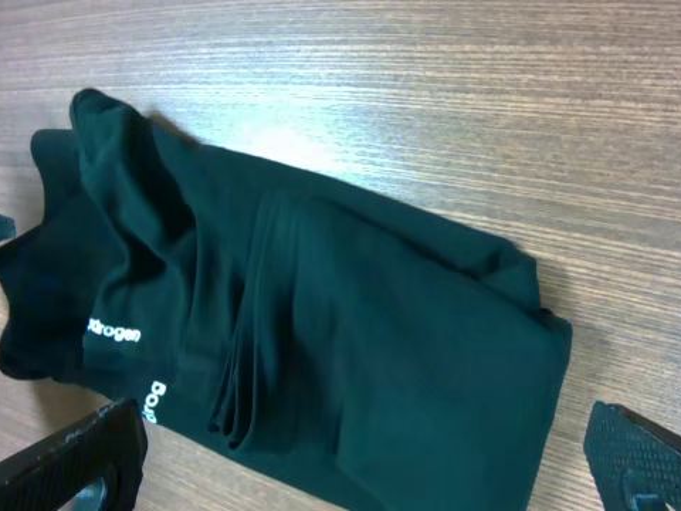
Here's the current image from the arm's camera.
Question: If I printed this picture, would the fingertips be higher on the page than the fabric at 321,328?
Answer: No.

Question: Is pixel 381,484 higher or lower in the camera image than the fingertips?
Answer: Lower.

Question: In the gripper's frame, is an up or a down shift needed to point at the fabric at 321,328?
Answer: Down.

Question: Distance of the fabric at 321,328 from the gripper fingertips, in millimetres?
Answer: Roughly 169mm.

